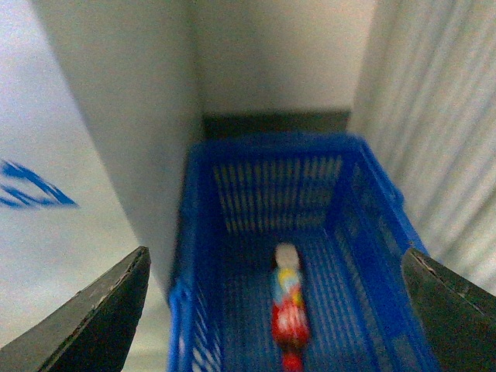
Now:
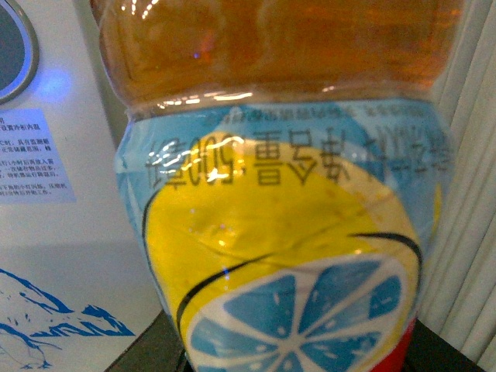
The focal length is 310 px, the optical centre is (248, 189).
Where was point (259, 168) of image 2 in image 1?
moved
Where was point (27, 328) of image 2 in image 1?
out of view
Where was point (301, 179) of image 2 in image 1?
moved
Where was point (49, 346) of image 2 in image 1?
out of view
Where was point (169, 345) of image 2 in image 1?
on the gripper
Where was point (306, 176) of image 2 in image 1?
moved
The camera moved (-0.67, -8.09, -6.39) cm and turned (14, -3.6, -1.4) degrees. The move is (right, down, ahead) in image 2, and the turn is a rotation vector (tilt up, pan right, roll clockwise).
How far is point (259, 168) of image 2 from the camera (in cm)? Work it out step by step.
In image 1: it moved, so can't triangulate
Depth ≈ 8.1 cm
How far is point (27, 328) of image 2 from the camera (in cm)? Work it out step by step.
In image 1: out of view, so can't triangulate
Depth ≈ 30.6 cm
